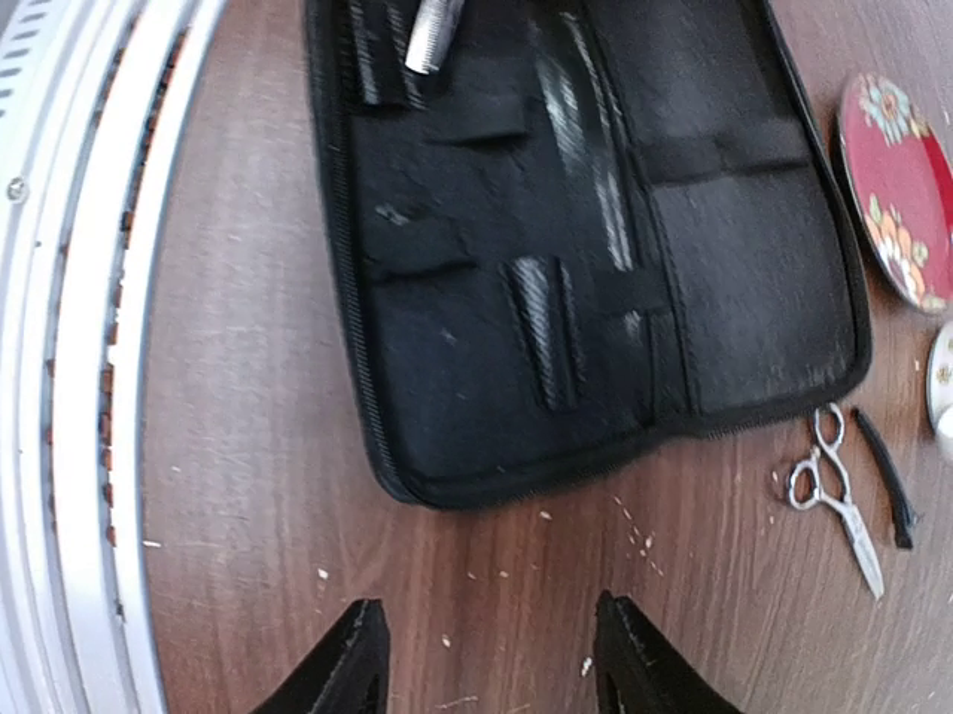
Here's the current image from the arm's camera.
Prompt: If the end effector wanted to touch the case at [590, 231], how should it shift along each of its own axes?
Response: 3.9 centimeters right / 5.5 centimeters up / 12.8 centimeters forward.

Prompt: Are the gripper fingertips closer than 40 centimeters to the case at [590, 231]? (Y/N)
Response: Y.

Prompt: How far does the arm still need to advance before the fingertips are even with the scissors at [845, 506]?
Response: 10.4 centimeters.

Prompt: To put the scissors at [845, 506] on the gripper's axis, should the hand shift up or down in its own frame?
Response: Down.

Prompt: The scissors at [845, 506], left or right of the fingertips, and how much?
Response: 19.4 centimeters right.

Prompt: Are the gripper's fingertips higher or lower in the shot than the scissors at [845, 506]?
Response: Lower.

